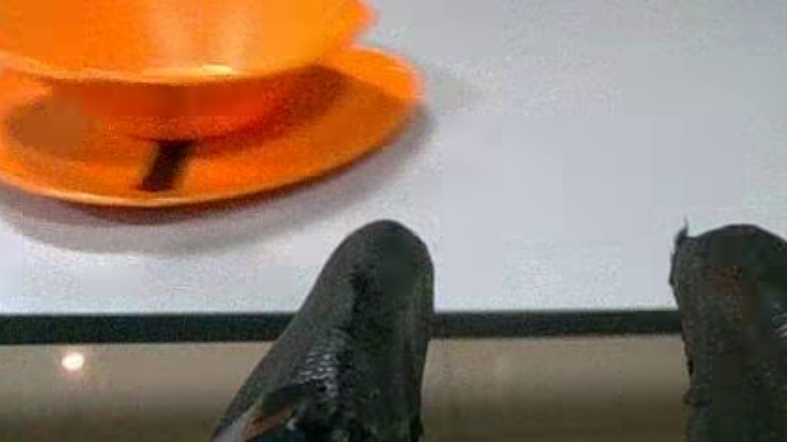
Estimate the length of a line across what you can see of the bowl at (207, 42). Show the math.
Actual size ≈ 17.1 cm
Edge pixels: (3, 68), (368, 22)
Size in the image = sqrt((368 - 3)^2 + (68 - 22)^2) = 368 px
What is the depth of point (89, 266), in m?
0.307
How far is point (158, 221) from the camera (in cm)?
33.6
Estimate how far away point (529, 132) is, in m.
0.444
